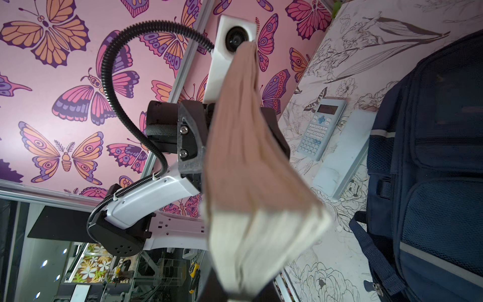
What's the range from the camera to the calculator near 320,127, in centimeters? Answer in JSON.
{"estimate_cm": 47.1}
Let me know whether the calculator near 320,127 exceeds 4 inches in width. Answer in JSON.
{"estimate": false}
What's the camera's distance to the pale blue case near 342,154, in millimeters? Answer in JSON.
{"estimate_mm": 385}
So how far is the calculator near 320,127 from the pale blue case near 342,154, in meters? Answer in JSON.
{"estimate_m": 0.109}
